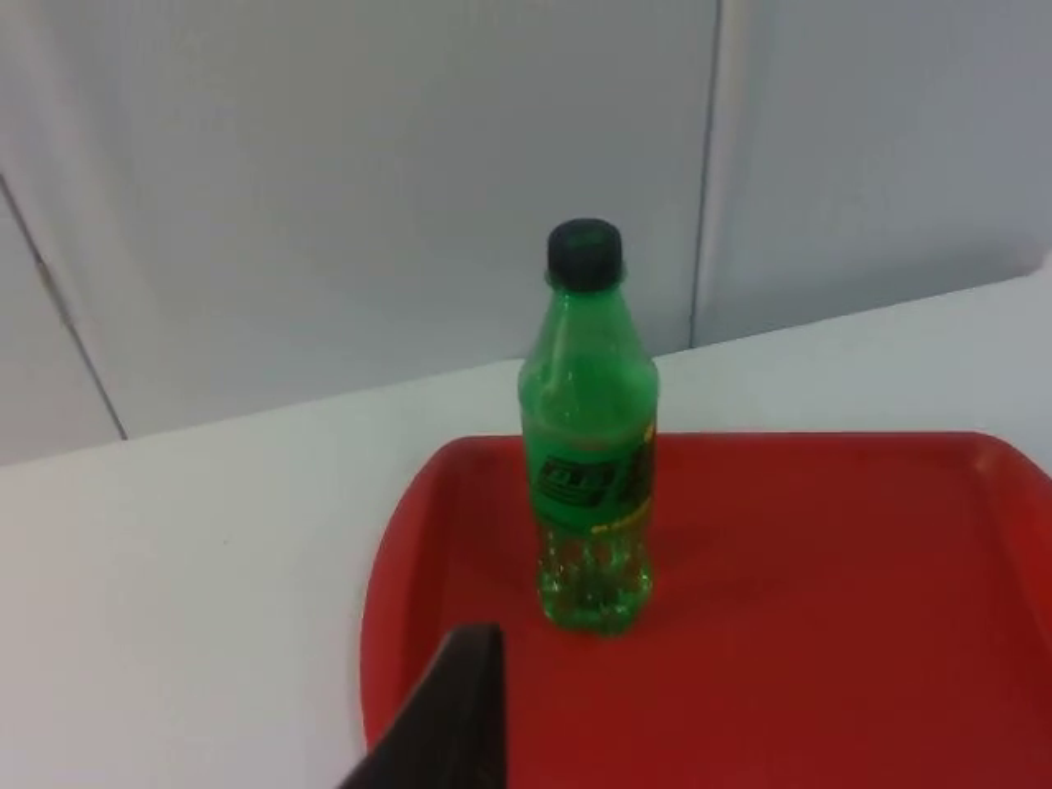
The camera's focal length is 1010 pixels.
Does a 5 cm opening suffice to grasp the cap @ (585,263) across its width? Yes
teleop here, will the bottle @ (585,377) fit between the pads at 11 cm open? Yes
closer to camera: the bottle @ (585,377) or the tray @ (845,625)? bottle
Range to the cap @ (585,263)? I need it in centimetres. 37.4
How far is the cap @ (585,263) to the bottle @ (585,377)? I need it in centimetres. 5.5
